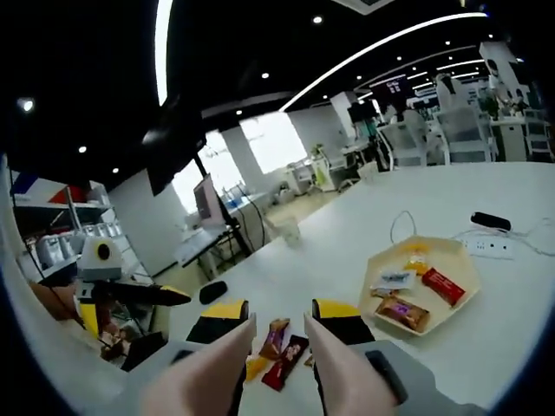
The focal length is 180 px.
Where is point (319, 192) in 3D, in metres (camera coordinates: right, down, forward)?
(0.900, -0.510, 4.143)

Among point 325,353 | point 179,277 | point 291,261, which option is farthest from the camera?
point 179,277

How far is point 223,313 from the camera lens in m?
0.082

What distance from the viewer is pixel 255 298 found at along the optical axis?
40.6 centimetres

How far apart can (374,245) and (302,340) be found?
0.274m

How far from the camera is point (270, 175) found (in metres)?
5.059

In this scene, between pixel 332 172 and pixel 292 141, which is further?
pixel 292 141

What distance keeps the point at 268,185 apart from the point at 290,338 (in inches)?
193.46

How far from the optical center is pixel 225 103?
3382 millimetres

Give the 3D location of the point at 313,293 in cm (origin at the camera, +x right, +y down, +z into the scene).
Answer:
(6.7, 15.9, 34.4)

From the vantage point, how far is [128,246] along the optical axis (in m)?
2.387

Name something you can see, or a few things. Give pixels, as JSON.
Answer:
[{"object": "container", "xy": [464, 277]}]

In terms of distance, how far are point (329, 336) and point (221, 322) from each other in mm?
50

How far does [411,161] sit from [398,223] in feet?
5.305

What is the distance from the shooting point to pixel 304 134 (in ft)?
17.319

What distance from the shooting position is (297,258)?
503 millimetres

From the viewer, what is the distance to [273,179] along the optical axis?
16.746 ft

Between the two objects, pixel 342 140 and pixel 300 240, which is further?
pixel 342 140
